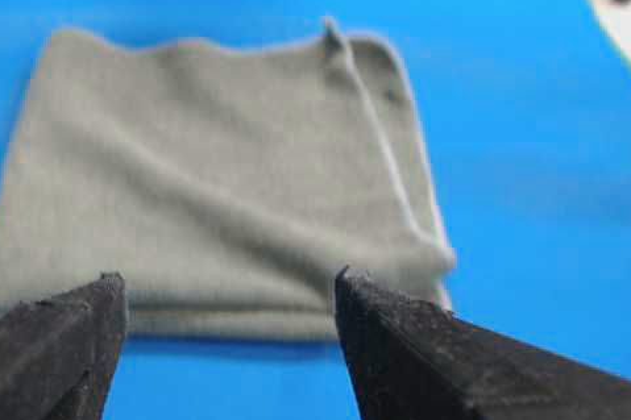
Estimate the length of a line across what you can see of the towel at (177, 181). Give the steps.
Real size ≈ 24.3 cm
Opposite edges: (0, 181), (431, 181)
Size in the image = 431 - 0 = 431 px
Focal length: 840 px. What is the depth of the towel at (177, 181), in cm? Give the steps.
Distance from the camera = focal length × real size / size in the image = 840 × 24.3 / 431 = 47.4 cm
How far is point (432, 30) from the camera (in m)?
0.610
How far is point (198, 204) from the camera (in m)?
0.455
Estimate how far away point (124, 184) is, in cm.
46.8
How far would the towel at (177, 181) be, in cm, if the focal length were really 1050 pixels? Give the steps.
Distance from the camera = focal length × real size / size in the image = 1050 × 24.3 / 431 = 59.2 cm
